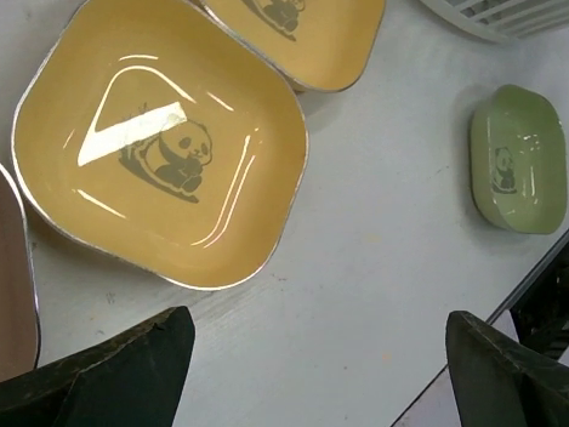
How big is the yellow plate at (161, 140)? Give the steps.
Real size: about 14.2 cm
Opposite edges: (42, 65), (285, 217)
Apparent size = sqrt((285 - 42)^2 + (217 - 65)^2) = 287 px
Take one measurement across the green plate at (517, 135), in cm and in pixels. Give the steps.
Real size: about 14.3 cm
Opposite edges: (519, 87), (519, 231)
Apparent size = 231 - 87 = 144 px
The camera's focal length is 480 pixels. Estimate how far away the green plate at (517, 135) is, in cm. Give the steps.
Depth = focal length * real size / apparent size = 480 * 14.3 / 144 = 47.7 cm
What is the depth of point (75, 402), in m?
0.09
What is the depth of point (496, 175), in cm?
49.1
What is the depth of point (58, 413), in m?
0.08
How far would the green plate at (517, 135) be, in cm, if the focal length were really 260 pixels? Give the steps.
Depth = focal length * real size / apparent size = 260 * 14.3 / 144 = 25.8 cm
